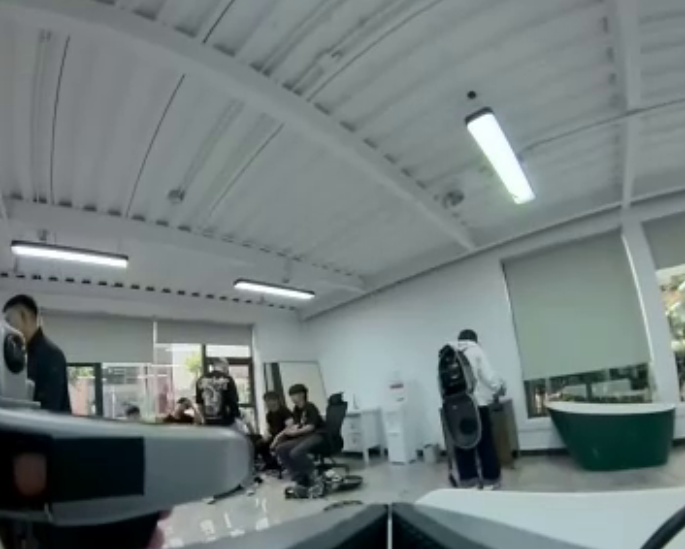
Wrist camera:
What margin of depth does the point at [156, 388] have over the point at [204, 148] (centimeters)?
196
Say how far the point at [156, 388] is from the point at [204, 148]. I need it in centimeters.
385
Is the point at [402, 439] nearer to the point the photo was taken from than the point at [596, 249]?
No.
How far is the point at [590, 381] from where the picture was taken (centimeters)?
252
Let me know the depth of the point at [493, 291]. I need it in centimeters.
358
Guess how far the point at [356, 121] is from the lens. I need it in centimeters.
216
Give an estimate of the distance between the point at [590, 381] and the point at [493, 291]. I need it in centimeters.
168
